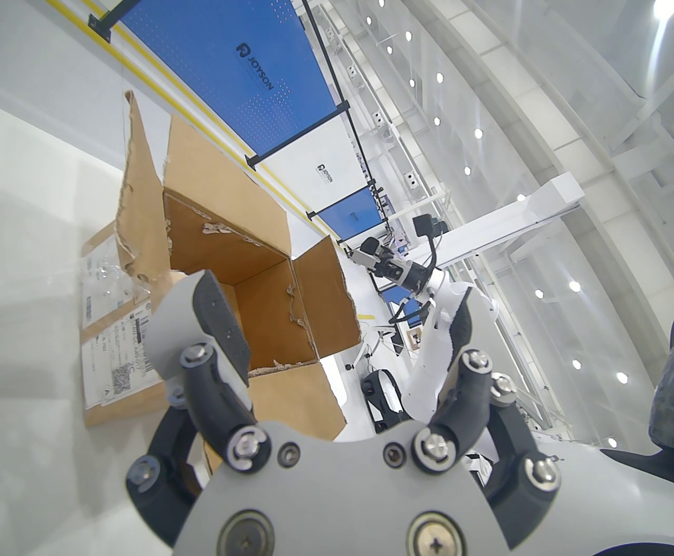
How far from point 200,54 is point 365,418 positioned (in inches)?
134.42

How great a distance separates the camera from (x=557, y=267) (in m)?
6.443

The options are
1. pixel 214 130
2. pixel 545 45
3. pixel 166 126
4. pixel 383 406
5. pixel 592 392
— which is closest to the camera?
pixel 166 126

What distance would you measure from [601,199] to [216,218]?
7.804m

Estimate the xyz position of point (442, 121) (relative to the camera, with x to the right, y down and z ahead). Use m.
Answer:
(3.000, -4.799, 7.503)

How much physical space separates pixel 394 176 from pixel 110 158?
6.771 meters

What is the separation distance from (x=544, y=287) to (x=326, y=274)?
26.902ft

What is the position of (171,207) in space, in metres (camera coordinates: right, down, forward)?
(-0.229, -0.094, 0.324)

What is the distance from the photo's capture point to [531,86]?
222.12 inches

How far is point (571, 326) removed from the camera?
6301 mm

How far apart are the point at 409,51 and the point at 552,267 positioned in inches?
283.31

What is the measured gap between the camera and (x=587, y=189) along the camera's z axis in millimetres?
5287

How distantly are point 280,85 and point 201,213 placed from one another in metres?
2.192

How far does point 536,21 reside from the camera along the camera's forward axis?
15.828 feet

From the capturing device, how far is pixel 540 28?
485.4 cm

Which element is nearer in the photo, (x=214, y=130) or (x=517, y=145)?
(x=214, y=130)

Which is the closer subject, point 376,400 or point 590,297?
point 376,400

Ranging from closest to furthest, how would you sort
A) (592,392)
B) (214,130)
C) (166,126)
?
(166,126)
(214,130)
(592,392)

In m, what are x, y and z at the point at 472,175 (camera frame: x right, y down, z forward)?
(3.931, -3.179, 7.618)

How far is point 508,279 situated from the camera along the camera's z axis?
272.32 inches

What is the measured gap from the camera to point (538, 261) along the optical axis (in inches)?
265.95

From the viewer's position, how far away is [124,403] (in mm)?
244

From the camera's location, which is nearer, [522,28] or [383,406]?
[383,406]
